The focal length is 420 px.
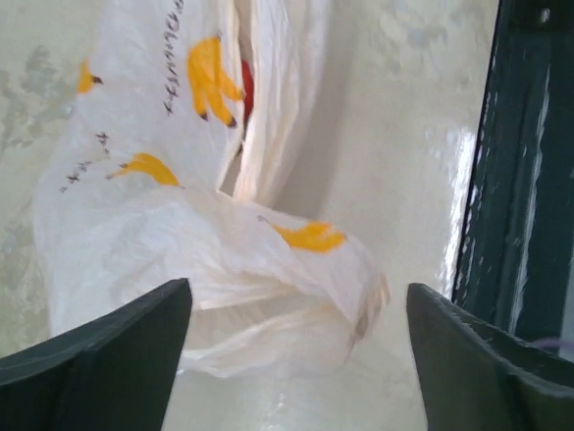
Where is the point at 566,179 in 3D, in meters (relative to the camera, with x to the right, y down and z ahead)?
(0.297, -0.039, 0.424)

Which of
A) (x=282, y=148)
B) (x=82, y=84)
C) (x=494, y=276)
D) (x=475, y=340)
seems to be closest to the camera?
(x=475, y=340)

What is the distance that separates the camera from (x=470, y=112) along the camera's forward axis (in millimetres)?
457

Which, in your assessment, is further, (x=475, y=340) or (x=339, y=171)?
(x=339, y=171)

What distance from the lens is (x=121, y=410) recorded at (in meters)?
0.097

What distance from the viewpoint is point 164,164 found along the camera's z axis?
0.296 meters

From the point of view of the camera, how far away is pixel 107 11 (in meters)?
0.321

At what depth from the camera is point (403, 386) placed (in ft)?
1.345

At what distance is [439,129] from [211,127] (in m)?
0.276

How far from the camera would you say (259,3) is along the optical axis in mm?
236

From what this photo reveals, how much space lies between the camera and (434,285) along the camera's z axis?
0.426m

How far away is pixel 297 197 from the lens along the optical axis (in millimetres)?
457

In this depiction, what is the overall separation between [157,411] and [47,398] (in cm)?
5.5

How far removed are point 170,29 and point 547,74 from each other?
0.403 meters

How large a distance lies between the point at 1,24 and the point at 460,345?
2.091 ft

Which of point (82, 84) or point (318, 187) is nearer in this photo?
point (82, 84)

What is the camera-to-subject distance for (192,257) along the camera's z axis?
0.700 ft

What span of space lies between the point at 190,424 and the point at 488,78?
489 mm

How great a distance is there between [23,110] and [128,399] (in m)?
0.513

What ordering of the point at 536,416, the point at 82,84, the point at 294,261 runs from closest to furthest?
the point at 536,416, the point at 294,261, the point at 82,84

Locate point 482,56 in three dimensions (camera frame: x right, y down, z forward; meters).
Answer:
(0.224, -0.183, 0.468)

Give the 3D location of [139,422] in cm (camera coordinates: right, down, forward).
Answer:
(-3.7, 5.2, 10.7)
